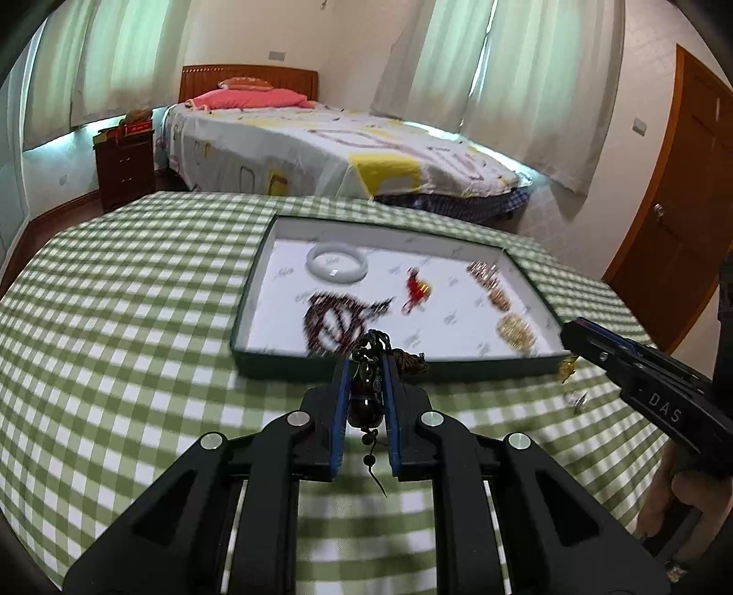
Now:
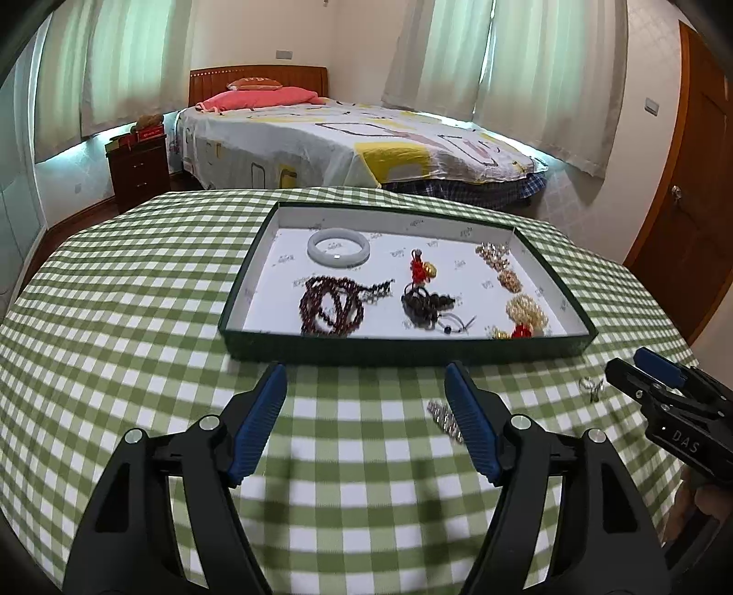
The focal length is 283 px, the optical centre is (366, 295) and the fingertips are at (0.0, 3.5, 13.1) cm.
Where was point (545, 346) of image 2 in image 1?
[534, 364]
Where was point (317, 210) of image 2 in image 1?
[315, 224]
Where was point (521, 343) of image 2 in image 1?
[512, 362]
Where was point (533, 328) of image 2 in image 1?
[522, 347]
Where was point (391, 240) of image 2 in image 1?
[386, 256]
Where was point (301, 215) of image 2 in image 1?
[299, 228]
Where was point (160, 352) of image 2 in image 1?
[161, 366]
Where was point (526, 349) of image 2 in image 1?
[516, 367]
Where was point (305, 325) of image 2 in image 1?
[311, 343]
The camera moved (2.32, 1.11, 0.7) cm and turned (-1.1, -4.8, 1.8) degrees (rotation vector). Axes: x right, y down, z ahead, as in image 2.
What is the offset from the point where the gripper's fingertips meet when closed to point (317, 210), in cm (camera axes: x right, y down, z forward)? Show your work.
Match in image 1: (315, 224)
Lens distortion: small
Corrected for the turn = (315, 224) rotated by (1.1, 4.8, -1.8) degrees = (337, 220)
Disparity in x = 337 - 317 = 20 px
Pixels from centre = 337 - 366 = -29 px
Depth = (focal length · move right - pixels from centre · move ahead) / disparity = (283 · 2.32 - (-29) · 0.7) / 20 = (656.56 - (-20.3)) / 20 = 676.86 / 20 = 33.8 cm
Right of the camera ≈ -6.1 cm
Down from the camera ≈ -10.6 cm
Offset = (right, down, depth) - fingertips = (-6.1, -10.6, 33.8) - (0.0, 3.5, 13.1) = (-6.1, -14.1, 20.7) cm
If I closed now, would that point be between the fingertips? no
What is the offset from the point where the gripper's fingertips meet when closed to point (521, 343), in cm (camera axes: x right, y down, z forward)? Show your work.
Match in image 1: (512, 362)
Lens distortion: too large to triangulate
Depth by eye ≈ 19.5 cm
Right of the camera ≈ 12.0 cm
Down from the camera ≈ 3.7 cm
Offset = (right, down, depth) - fingertips = (12.0, 3.7, 19.5) - (0.0, 3.5, 13.1) = (12.0, 0.2, 6.4) cm
If I closed now, would that point be between the fingertips? no
